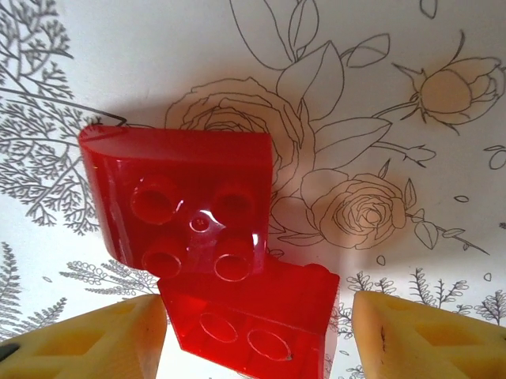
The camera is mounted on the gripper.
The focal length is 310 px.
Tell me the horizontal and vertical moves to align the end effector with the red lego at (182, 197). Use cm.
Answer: left by 1.7 centimetres, up by 4.2 centimetres
